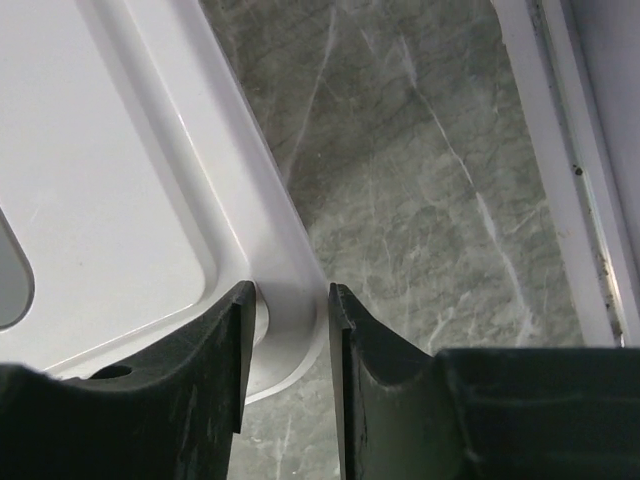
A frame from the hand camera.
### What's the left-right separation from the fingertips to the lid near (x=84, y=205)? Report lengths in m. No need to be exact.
0.08 m to the left

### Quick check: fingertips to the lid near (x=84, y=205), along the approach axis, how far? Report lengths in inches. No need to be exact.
1 in

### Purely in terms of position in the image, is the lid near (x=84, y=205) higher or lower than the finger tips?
higher

